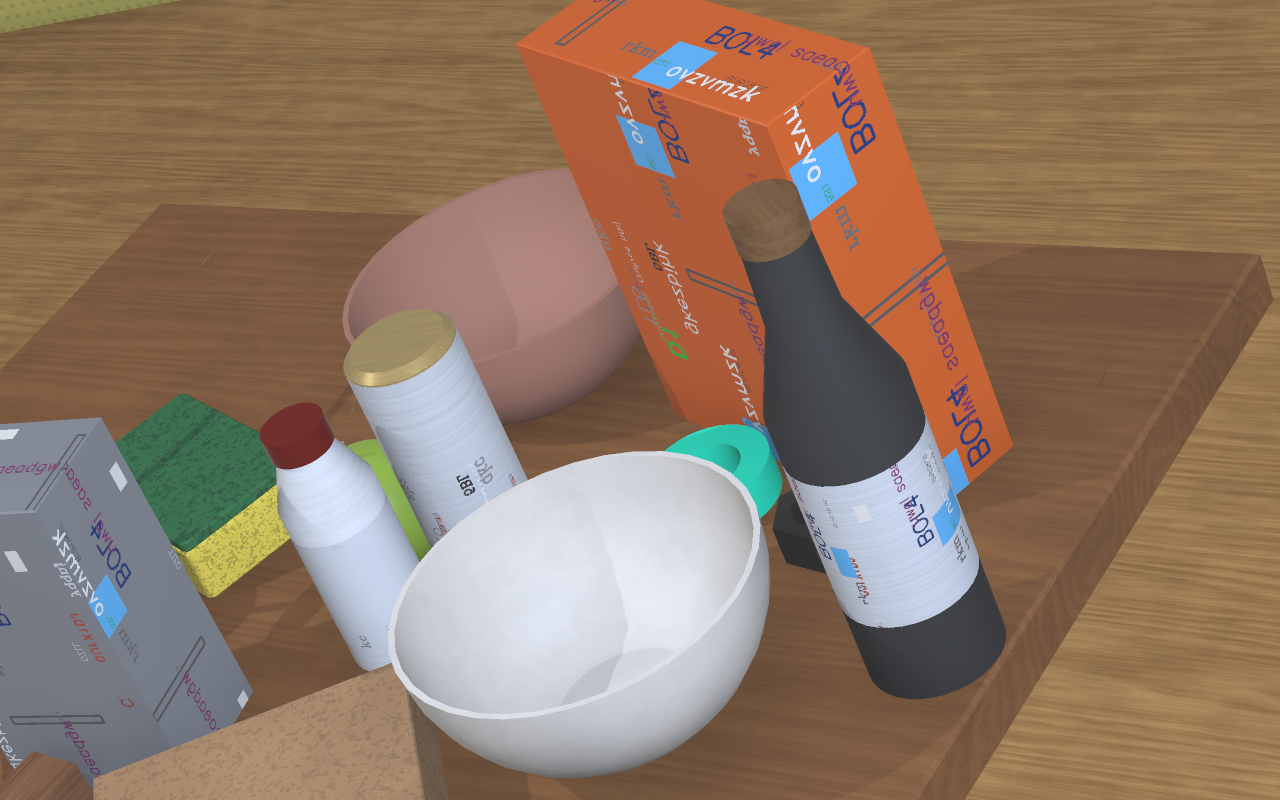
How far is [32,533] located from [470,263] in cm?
35.6

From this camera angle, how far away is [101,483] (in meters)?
1.416

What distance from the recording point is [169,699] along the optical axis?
1450 mm

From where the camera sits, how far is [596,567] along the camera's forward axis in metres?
1.443

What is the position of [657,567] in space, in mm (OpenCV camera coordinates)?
(8, 73, 1435)

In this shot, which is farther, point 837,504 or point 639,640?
point 639,640

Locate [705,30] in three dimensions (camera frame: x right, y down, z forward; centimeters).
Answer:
(2.8, -15.7, 139.8)

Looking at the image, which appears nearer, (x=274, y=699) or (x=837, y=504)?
(x=837, y=504)

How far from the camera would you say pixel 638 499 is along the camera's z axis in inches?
56.34

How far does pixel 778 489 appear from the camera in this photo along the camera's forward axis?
4.880 ft

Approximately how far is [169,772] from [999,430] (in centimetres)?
39.1

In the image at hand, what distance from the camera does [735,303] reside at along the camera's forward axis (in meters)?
1.440

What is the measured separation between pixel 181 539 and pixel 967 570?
1.390 feet

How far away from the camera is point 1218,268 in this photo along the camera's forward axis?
150.9cm

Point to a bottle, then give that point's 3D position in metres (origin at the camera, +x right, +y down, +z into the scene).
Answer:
(863,463), at (0.087, 0.025, 1.274)

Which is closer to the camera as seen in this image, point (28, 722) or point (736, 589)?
point (736, 589)

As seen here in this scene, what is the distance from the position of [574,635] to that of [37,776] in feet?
0.816

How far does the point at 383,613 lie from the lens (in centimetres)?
146.5

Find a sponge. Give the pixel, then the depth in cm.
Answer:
[207,490], 158.8 cm
